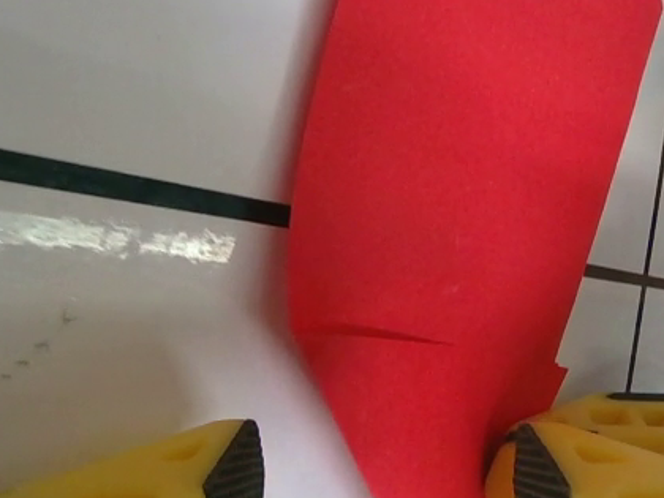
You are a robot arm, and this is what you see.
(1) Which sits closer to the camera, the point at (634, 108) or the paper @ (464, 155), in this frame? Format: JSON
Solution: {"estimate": "paper @ (464, 155)"}
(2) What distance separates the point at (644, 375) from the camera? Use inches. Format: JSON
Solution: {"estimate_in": 8.2}
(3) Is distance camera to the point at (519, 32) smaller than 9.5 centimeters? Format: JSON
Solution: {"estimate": false}
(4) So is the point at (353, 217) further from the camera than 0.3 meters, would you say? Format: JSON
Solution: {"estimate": false}
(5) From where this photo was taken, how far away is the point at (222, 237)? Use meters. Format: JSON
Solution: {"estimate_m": 0.101}
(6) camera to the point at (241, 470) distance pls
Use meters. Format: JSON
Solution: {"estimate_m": 0.086}
